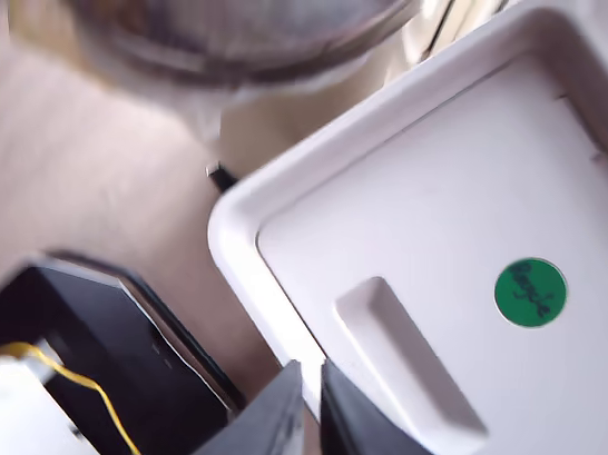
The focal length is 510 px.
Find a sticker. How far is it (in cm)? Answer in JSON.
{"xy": [530, 292], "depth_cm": 25.6}
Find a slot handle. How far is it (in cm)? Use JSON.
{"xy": [407, 356], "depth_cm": 26.1}
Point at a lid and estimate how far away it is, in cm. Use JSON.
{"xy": [429, 211], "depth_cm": 25.9}
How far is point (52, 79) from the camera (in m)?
0.977
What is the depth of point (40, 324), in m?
0.815
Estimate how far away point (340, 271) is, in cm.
26.1
